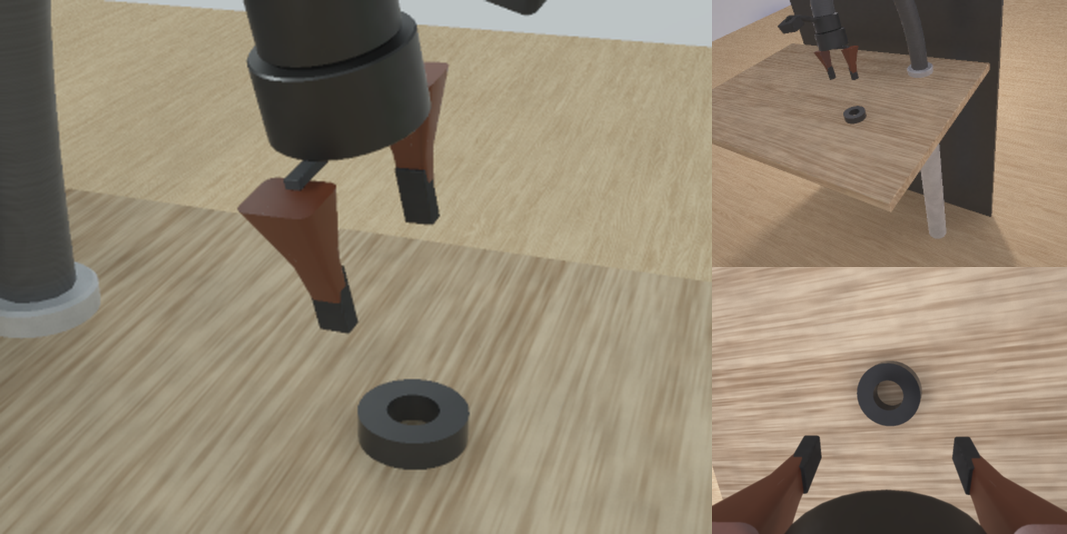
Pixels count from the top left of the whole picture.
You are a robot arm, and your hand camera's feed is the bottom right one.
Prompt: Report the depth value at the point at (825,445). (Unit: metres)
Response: ~0.337 metres

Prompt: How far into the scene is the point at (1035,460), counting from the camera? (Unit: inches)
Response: ~11.5 inches

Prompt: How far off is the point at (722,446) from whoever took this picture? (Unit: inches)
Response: ~14.5 inches

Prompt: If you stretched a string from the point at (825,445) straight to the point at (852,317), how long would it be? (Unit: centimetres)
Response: ~15.5 centimetres

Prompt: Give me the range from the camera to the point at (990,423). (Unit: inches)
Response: ~11.5 inches

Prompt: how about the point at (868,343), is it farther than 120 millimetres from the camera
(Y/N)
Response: Y

